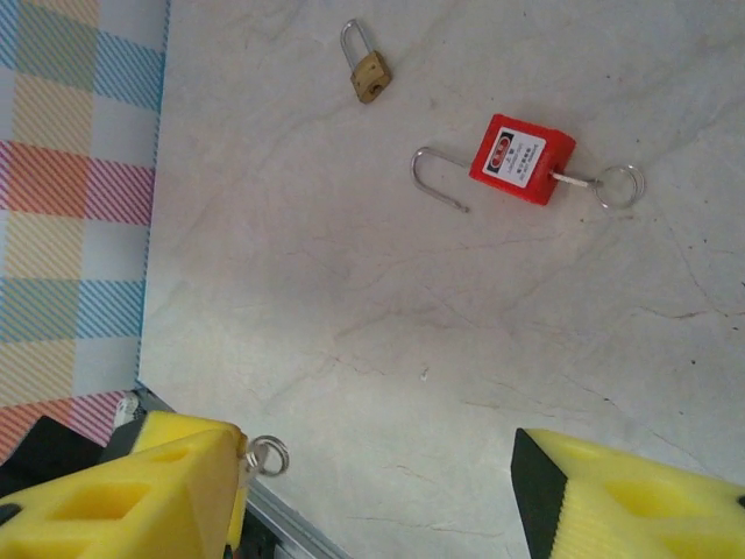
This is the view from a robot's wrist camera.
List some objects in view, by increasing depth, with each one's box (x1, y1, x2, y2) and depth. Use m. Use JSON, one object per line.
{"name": "red safety padlock", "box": [411, 114, 645, 212], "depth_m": 0.247}
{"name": "brass padlock", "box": [340, 19, 392, 104], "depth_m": 0.343}
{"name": "checkered cloth", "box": [0, 0, 169, 406], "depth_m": 0.620}

